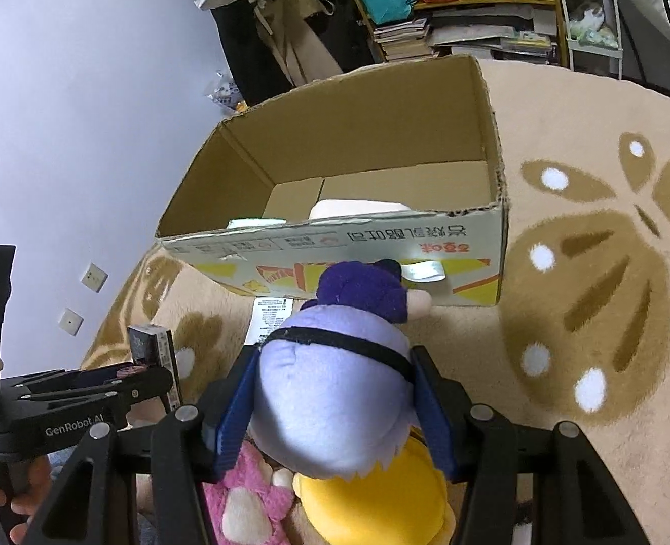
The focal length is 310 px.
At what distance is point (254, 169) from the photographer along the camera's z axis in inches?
12.73

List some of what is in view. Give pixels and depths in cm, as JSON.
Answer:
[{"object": "yellow plush", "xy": [376, 509], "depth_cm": 12.3}, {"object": "purple hat", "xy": [330, 407], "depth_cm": 8.9}, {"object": "open cardboard box", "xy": [361, 138], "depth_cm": 26.7}, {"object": "pink plush", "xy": [249, 509], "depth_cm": 14.9}]

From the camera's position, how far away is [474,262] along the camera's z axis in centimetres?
15.1

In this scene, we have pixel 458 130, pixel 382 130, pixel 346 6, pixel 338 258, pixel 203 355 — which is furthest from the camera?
pixel 346 6

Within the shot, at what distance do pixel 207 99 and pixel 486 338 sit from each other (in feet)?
4.326

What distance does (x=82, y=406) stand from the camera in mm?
99

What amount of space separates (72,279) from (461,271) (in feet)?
4.136

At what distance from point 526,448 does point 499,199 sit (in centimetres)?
9.3

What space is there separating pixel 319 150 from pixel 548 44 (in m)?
1.003

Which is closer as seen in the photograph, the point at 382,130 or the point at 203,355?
the point at 382,130

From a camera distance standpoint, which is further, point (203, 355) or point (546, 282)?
point (203, 355)

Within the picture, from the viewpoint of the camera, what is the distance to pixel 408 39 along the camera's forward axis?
33.20 inches

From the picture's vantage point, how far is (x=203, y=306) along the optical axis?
318mm

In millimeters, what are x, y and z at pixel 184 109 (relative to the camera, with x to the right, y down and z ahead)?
(-597, -646, 1018)

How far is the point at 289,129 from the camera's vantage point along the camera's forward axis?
0.891ft

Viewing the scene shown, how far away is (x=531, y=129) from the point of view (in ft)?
0.847

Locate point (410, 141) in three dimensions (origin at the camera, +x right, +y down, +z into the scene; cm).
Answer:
(6.8, -11.6, 25.6)

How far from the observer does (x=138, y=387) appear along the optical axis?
0.154m
